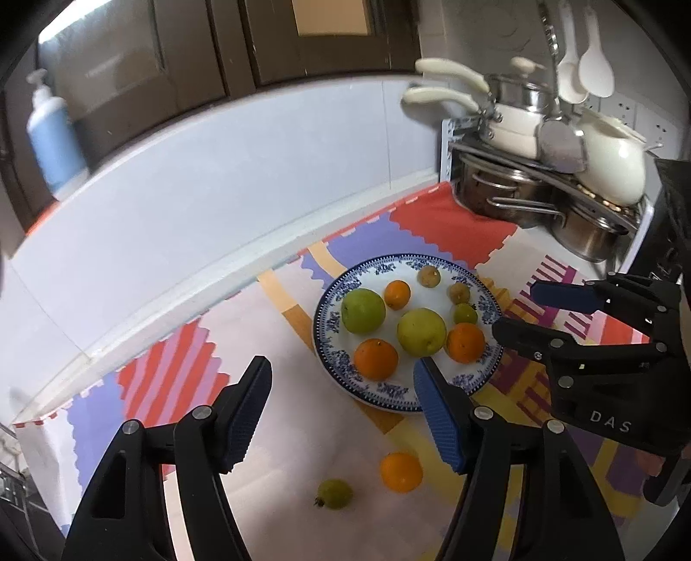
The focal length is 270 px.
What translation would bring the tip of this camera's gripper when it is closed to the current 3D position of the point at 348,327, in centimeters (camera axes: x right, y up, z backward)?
(0.7, -0.2, -14.8)

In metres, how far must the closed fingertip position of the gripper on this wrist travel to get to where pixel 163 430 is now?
0.09

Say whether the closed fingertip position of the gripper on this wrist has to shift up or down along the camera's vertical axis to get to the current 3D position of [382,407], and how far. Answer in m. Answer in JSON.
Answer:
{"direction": "down", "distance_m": 0.068}

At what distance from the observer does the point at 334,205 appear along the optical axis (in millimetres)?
403

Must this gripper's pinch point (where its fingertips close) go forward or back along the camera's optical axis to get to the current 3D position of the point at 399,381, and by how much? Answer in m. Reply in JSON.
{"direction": "forward", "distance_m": 0.114}

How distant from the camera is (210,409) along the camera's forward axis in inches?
2.91

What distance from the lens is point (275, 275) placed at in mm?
373

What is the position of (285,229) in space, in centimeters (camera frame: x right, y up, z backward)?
(-8.3, 9.4, -37.5)

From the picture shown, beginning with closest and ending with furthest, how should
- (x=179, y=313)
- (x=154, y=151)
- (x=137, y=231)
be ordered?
(x=154, y=151), (x=137, y=231), (x=179, y=313)

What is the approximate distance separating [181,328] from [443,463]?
361 millimetres

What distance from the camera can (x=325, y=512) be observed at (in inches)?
6.64

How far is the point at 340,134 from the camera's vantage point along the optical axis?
13.17 inches

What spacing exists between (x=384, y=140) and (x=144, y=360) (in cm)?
50.4

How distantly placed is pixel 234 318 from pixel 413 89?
439mm

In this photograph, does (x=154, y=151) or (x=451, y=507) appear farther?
(x=154, y=151)

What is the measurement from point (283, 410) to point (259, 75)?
0.43 m

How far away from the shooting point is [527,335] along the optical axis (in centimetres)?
11.9

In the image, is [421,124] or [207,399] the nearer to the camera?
[207,399]

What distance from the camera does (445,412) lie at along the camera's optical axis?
0.08 meters

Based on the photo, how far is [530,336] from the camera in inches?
4.57

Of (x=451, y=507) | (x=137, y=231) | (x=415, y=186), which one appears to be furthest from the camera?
(x=415, y=186)

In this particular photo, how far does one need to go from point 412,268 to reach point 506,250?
175 millimetres

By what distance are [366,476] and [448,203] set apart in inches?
18.38

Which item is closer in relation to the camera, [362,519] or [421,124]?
[362,519]

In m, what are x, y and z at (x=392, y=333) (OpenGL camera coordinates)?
(0.056, -0.045, -0.288)

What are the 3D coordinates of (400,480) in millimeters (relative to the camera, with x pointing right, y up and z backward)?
(45, -145, -164)

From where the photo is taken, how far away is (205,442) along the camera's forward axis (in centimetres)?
6.3
